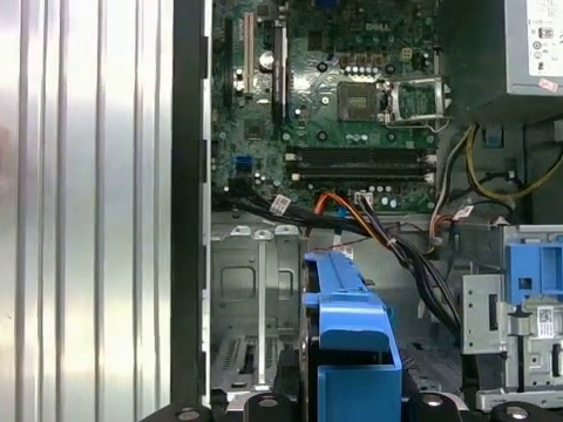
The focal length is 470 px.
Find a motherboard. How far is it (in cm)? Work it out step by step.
Position in the image: (329, 87)
Endpoints: (316, 198), (332, 2)
Span in pixels = √((332 - 316)² + (198 - 2)²) = 197 px
True span ≈ 21.4 cm
Depth = focal length · true span / span in pixels = 470 · 21.4 / 197 = 51.1 cm
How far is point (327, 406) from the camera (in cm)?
11.5
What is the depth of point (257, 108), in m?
0.49
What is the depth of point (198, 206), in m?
0.33
